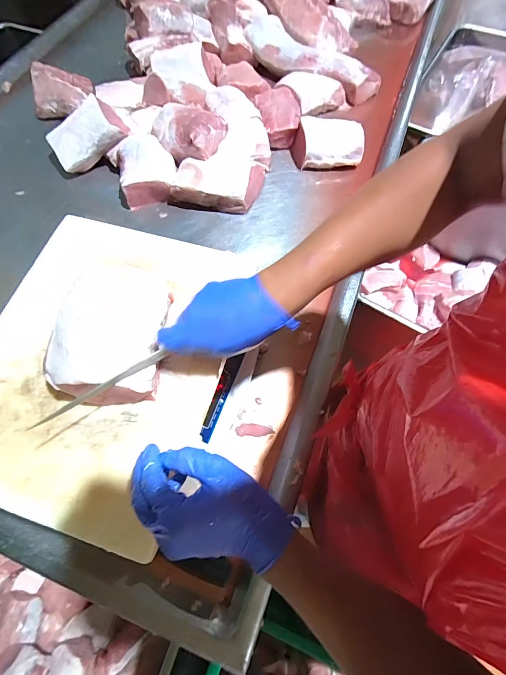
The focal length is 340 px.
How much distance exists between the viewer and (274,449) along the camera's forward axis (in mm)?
543

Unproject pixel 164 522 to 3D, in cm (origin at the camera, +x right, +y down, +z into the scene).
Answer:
(-6.9, 14.4, 26.7)

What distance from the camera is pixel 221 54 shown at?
999 millimetres

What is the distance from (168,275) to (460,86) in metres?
1.417

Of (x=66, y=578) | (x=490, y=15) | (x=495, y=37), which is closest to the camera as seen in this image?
(x=66, y=578)

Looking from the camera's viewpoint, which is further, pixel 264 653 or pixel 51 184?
pixel 51 184

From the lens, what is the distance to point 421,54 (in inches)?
42.07

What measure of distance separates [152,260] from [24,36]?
1.867 meters

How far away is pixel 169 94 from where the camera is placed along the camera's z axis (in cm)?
80.7

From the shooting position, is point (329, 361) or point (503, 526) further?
point (329, 361)

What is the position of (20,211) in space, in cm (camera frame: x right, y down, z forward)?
(-53.7, -29.1, 79.2)

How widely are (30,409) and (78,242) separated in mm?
232

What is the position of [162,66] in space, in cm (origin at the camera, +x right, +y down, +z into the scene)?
(-23.1, -69.5, 87.7)

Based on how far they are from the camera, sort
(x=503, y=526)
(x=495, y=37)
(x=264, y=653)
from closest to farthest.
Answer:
(x=503, y=526), (x=264, y=653), (x=495, y=37)

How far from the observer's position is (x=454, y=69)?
1.278 meters

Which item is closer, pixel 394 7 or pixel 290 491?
pixel 290 491

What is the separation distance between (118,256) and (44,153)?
641mm

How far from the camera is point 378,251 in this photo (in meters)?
0.339

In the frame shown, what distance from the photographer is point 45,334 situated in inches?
17.40

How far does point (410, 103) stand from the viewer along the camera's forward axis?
913mm

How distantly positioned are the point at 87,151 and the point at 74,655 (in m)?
1.150

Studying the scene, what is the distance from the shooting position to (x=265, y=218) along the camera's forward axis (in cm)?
76.5

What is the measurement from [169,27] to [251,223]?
0.733 meters
